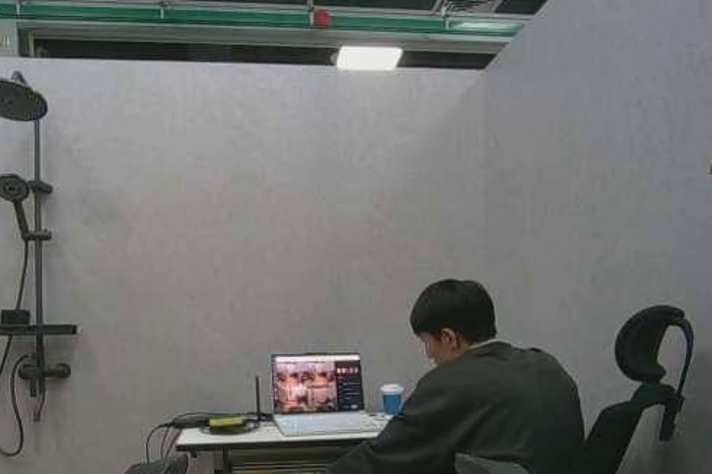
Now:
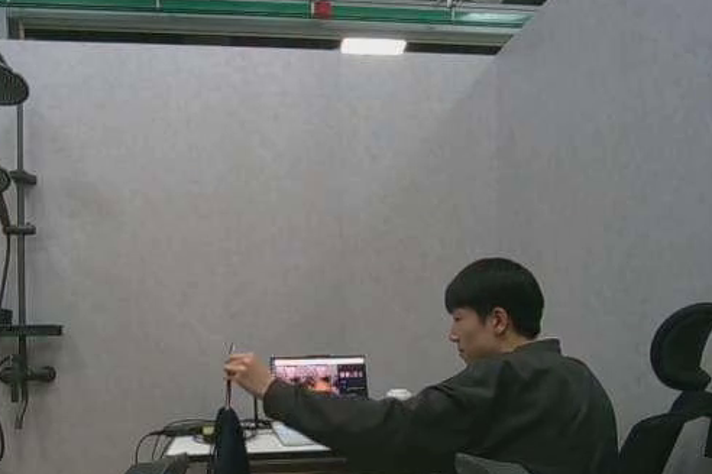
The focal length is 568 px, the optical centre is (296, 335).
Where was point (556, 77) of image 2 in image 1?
[537, 93]
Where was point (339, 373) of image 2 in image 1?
[336, 369]
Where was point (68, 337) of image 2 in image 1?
[82, 336]
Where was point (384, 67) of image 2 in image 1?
[378, 81]
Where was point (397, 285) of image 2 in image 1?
[390, 286]
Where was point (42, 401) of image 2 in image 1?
[58, 395]
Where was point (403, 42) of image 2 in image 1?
[399, 51]
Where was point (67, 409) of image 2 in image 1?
[81, 403]
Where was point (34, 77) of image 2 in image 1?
[50, 93]
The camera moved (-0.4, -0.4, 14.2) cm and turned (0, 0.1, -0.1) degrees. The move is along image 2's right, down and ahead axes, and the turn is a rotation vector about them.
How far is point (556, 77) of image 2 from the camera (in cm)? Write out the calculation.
Match in image 1: (537, 93)
Lens distortion: small
With the camera's turn undone = (537, 93) rotated by (0, -0.1, 0.1) degrees = (536, 94)
Disparity in x = 536 − 556 = -20 px
Pixels from centre = 536 − 296 = 240 px
Depth = (focal length × move right − pixels from centre × move ahead) ÷ disparity = (568 × (-0.4) − 240 × 14.2) ÷ (-20) = (-227.2 − 3408) ÷ (-20) = -3635.2 ÷ (-20) = 181.8 cm
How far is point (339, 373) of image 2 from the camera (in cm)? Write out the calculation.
Match in image 1: (336, 369)
Lens distortion: small
With the camera's turn undone = (336, 369) rotated by (0, -0.1, 0.1) degrees = (335, 369)
Disparity in x = 335 − 339 = -4 px, too small to triangulate
Estimated depth ≈ 202.1 cm
